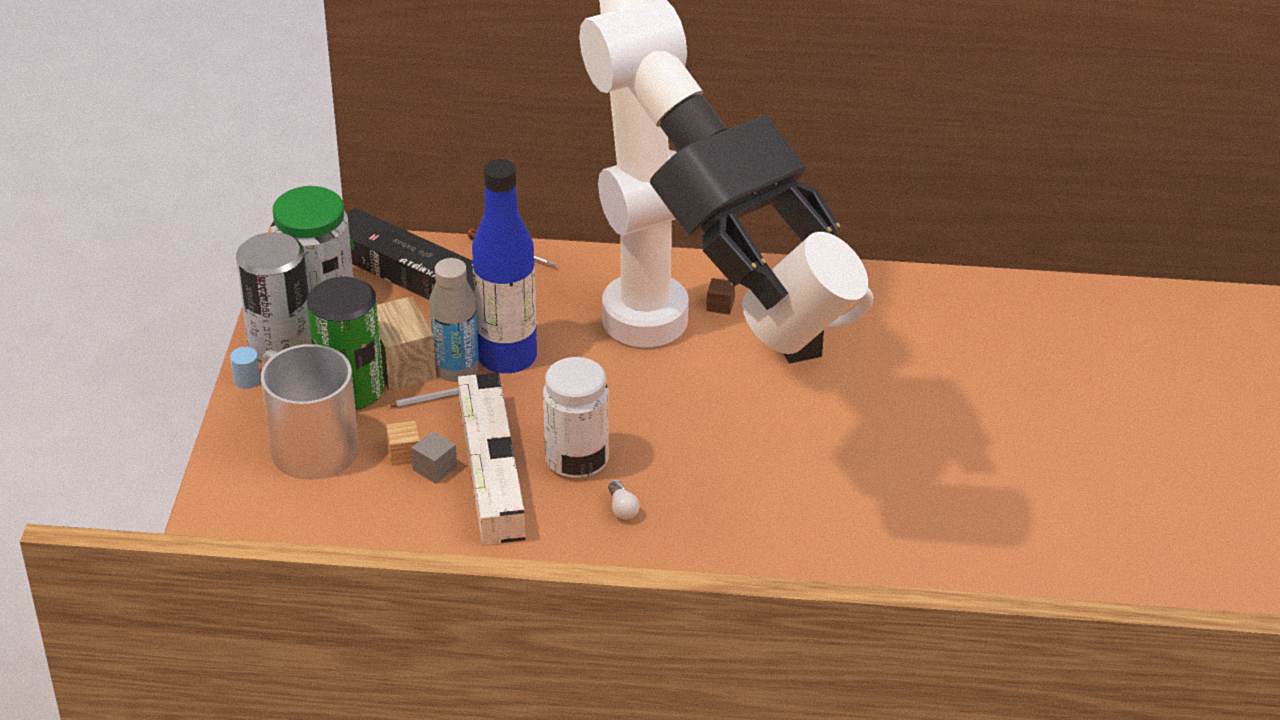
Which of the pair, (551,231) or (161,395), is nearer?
(551,231)

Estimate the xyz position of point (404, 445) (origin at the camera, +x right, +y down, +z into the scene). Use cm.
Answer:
(-22.3, 8.1, 229.9)

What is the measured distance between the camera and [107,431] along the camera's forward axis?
143.72 inches

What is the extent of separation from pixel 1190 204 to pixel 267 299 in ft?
3.832

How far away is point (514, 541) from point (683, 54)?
0.476 m

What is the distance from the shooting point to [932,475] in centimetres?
230.7

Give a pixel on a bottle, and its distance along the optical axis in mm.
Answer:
(504, 277), 2334 mm

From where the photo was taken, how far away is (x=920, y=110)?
2.861 metres

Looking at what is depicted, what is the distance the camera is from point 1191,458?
2326 mm

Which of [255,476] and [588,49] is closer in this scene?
[588,49]

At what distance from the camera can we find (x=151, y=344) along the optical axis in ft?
12.475

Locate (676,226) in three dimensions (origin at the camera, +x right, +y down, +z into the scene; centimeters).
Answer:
(4.5, -16.6, 300.9)

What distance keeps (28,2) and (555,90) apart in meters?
1.983

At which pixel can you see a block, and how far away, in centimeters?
[401, 441], 229.7 centimeters

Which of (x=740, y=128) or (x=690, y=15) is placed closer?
(x=740, y=128)

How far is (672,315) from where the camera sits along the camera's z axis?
2431mm

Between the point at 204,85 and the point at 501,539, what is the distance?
7.551 feet

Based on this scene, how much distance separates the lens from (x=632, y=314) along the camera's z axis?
243.0cm

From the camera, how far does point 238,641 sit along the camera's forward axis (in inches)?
75.37
